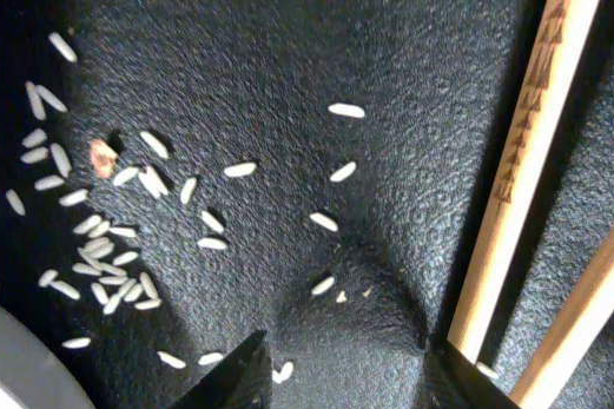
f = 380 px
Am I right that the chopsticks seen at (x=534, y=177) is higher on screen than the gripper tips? Yes
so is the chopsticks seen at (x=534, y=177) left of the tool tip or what No
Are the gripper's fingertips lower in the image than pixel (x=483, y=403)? No
